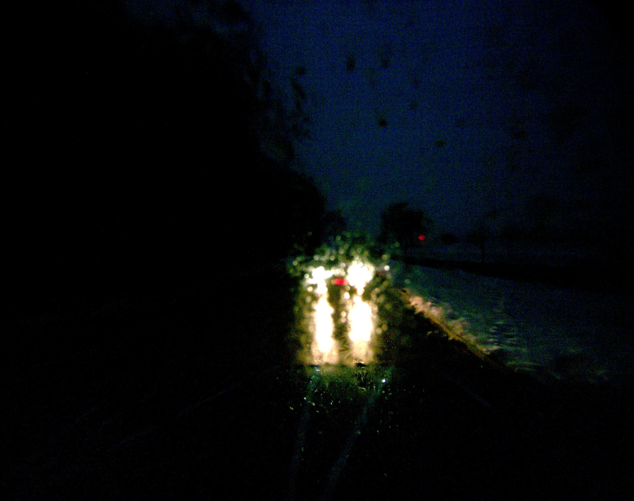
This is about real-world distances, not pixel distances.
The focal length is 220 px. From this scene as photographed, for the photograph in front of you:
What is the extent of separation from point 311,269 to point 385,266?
556cm

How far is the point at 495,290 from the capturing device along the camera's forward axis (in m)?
6.52

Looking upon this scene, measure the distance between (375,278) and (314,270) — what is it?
5877mm

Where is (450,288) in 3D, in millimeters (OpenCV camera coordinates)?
(4314, 1156, 7286)

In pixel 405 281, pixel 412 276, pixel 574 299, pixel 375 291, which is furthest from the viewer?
pixel 412 276

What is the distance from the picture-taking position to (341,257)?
786 centimetres

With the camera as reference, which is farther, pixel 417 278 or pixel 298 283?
pixel 298 283

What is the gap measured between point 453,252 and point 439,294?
75.9 ft

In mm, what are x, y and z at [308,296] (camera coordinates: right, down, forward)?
(-356, 1576, 8129)

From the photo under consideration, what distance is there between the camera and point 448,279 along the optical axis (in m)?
8.91

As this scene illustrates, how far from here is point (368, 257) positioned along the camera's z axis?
95.2 feet

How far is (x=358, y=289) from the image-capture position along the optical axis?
787cm

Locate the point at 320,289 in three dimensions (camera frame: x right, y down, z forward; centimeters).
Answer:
(8, 133, 820)

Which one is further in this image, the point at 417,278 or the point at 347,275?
the point at 417,278

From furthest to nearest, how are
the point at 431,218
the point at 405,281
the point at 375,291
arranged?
the point at 431,218
the point at 405,281
the point at 375,291

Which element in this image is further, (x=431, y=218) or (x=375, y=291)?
(x=431, y=218)

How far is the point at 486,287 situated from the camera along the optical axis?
23.4 ft

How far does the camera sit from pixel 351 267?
790 cm

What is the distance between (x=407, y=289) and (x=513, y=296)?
109 inches

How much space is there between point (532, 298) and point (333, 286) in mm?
5246

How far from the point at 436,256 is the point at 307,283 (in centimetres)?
2256

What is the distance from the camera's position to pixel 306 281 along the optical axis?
11.8 metres

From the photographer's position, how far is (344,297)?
771cm
